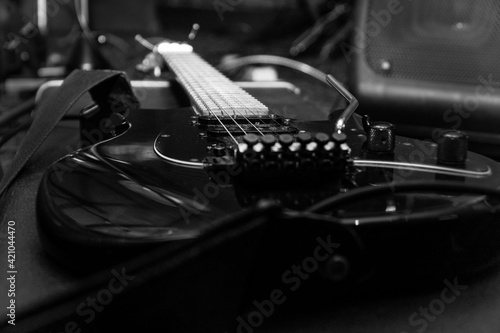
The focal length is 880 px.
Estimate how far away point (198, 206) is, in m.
0.461
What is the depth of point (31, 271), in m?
0.470
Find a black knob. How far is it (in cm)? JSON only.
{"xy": [452, 147], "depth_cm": 52.1}
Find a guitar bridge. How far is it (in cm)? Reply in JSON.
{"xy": [286, 160], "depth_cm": 48.9}
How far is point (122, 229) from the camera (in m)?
0.446
